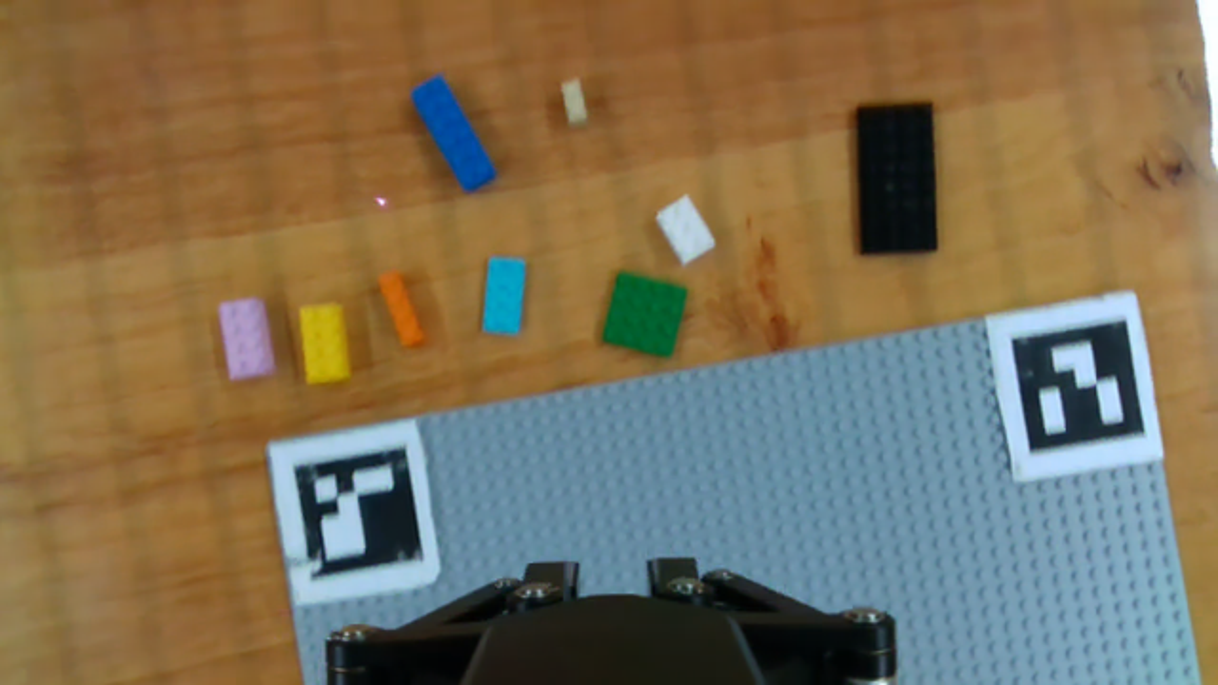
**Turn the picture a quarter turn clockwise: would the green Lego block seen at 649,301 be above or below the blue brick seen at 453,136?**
Below.

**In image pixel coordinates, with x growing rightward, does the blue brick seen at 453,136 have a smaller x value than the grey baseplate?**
Yes.

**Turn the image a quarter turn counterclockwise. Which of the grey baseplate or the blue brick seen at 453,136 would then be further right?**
The grey baseplate.

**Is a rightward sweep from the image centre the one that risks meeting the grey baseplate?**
Yes.

